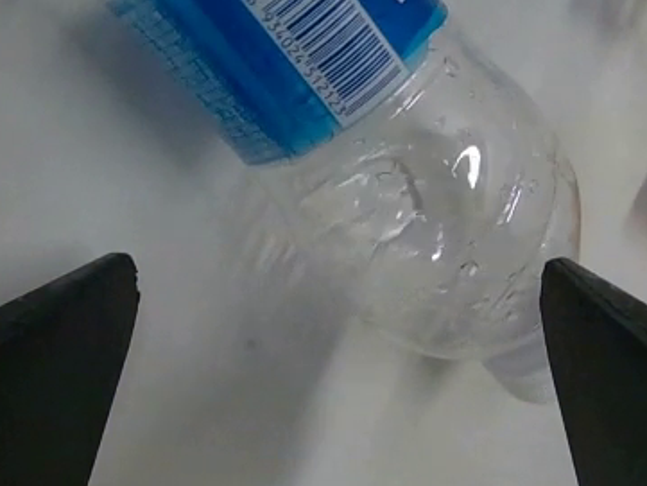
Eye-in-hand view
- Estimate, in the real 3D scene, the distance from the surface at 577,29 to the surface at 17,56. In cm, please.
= 16.3
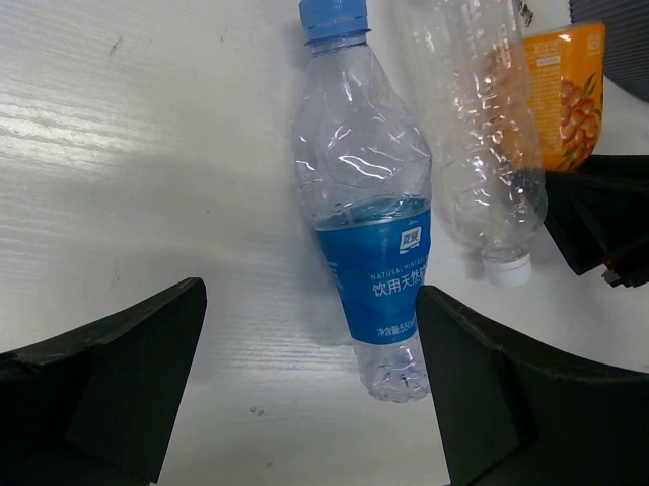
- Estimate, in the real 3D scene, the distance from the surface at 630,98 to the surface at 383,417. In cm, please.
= 36.5
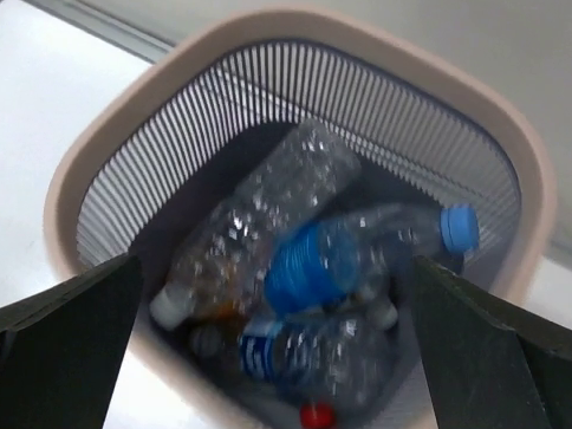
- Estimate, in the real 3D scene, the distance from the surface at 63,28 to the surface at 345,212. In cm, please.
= 58.1
